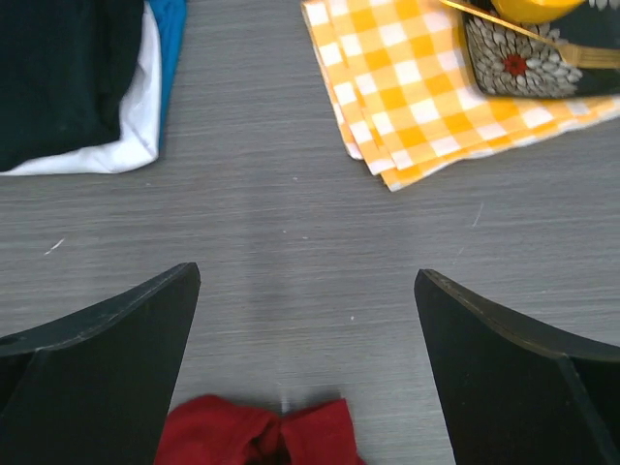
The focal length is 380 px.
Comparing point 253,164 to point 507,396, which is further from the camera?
point 253,164

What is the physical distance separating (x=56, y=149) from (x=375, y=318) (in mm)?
339

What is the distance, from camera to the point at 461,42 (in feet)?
1.36

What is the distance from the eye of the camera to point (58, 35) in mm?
359

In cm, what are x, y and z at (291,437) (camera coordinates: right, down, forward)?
(-1.6, 16.2, 29.7)

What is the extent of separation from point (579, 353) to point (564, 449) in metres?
0.02

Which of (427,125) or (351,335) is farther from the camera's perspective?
(427,125)

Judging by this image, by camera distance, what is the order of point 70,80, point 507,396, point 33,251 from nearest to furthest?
point 507,396
point 70,80
point 33,251

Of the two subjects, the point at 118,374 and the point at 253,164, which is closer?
the point at 118,374

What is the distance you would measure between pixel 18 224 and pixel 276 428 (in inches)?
12.96

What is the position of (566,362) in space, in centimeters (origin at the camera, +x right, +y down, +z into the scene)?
(4.2, 2.2, 6.2)

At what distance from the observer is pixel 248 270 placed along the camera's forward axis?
37.3 cm

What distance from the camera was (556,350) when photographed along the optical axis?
0.229 ft

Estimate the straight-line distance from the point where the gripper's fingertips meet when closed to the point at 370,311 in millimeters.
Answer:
230

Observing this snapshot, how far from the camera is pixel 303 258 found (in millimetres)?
376

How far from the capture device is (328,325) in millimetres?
362

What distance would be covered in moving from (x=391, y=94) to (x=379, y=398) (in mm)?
306

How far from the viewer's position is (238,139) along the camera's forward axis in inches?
15.91

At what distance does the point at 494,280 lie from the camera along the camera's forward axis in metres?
0.37

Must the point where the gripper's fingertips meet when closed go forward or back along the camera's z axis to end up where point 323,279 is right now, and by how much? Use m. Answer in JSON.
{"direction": "forward", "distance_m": 0.222}

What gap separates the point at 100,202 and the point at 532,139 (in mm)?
451

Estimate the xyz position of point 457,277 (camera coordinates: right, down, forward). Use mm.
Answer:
(143, 45, 371)

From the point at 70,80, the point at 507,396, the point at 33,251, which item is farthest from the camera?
the point at 33,251

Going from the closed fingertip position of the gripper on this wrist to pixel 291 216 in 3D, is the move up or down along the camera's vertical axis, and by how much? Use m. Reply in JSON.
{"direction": "up", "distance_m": 0.034}

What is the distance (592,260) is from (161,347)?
16.34 inches

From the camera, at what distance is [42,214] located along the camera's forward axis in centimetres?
38.8

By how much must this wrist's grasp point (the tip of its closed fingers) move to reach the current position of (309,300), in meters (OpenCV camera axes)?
(0.001, 0.048, 0.217)
